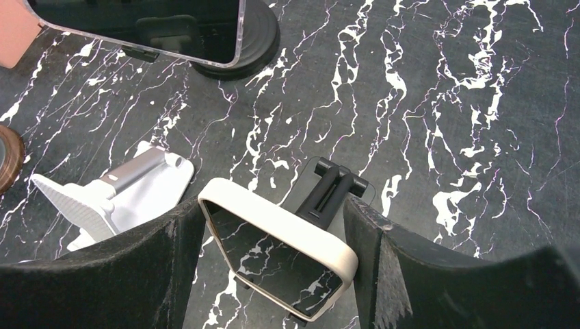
is the cream-cased phone near (273, 263) closer than 7 cm to the camera
Answer:
no
I want the depth gap: how far behind the black stand near (335, 181) is the spot at (346, 80) in cm? Round it.
Answer:
6 cm
distance camera the spot at (243, 116)
I need it in cm. Round it.
Answer:
32 cm
Tell me: the spot at (72, 77) or the spot at (317, 179), which is nearer the camera?
Answer:
the spot at (317, 179)
Give me the range from the camera to the spot at (424, 226). I need it in cm. Round it.
Answer:
27 cm
In three-dimensional space, how far apart are the spot at (346, 80) and the black stand near (335, 181) in cm? Round it.
Answer:
12 cm
